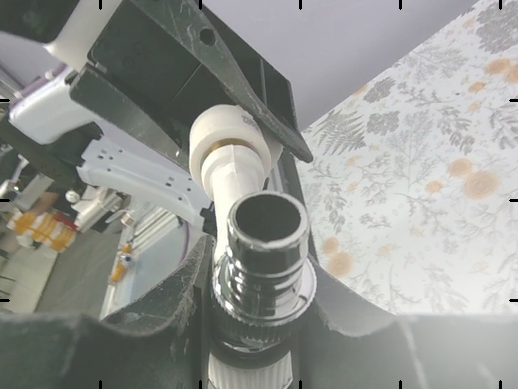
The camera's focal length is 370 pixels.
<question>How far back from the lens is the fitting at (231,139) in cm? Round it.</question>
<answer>about 16 centimeters</answer>
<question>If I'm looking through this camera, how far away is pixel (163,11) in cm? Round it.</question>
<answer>about 19 centimeters</answer>
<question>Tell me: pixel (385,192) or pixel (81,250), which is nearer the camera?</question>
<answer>pixel (385,192)</answer>
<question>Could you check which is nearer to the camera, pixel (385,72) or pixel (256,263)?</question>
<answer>pixel (256,263)</answer>
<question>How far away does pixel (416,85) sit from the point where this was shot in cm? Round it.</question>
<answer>about 62 centimeters</answer>
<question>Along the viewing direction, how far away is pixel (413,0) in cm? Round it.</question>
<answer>about 69 centimeters</answer>
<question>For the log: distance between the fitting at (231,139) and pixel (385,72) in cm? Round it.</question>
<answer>about 63 centimeters</answer>
